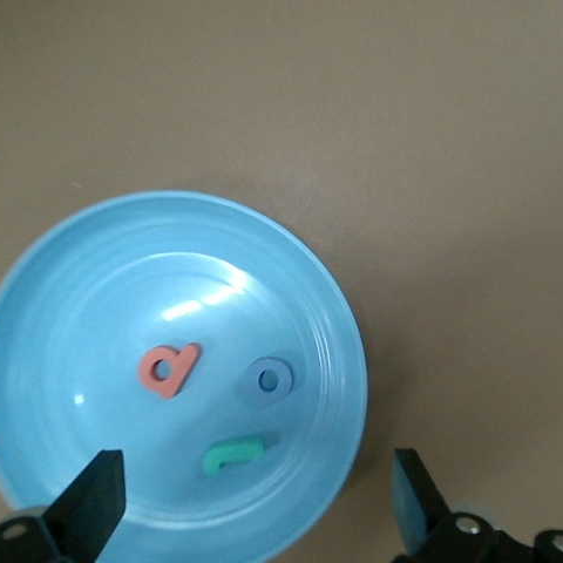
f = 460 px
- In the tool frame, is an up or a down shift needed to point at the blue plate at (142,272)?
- up
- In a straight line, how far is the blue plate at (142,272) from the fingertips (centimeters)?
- 12.6 centimeters
